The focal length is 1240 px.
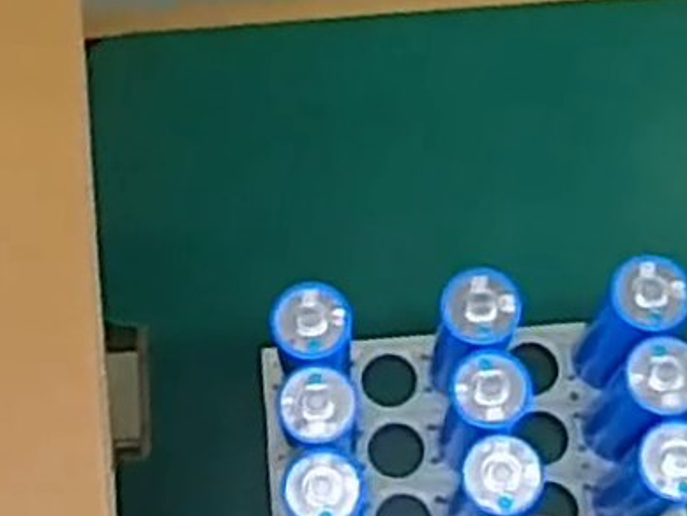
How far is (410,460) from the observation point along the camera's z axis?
28.78 inches

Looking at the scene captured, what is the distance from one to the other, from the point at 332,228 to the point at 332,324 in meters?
0.245

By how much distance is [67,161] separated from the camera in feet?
1.721

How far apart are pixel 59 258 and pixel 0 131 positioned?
0.067 metres

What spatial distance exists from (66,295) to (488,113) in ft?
1.444

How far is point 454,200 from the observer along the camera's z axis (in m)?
0.868

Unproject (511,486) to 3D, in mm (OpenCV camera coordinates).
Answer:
(80, 109, 590)

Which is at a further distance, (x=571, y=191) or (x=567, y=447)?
(x=571, y=191)

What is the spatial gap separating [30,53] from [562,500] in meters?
0.391

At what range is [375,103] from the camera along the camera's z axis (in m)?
0.867

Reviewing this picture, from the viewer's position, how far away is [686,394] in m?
0.606

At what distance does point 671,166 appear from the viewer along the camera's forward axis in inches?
33.27

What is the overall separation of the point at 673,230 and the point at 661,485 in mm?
282

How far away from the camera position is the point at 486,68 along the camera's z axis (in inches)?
34.44

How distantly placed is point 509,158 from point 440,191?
53mm

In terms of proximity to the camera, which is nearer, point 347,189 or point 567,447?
point 567,447

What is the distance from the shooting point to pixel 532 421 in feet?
2.447

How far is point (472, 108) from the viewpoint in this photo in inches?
34.35

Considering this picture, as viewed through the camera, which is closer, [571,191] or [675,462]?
[675,462]

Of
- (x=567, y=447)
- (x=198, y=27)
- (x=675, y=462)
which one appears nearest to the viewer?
(x=675, y=462)

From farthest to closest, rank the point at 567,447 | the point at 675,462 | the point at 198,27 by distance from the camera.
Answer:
1. the point at 198,27
2. the point at 567,447
3. the point at 675,462

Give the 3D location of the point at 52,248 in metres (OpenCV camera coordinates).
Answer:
(-0.120, -0.004, 0.513)

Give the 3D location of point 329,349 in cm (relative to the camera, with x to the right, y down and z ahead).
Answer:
(-0.7, 4.5, 61.6)
